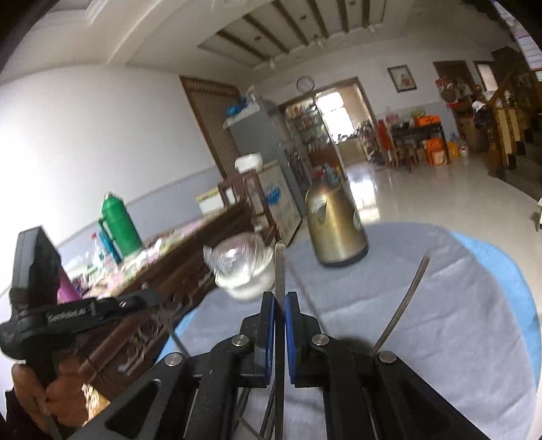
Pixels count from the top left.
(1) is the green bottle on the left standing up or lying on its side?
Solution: it's standing up, though it looks tilted because of the camera angle.
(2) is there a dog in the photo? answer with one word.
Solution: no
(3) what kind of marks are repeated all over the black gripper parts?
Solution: small white lettering
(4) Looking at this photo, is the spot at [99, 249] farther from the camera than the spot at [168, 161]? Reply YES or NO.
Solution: NO.
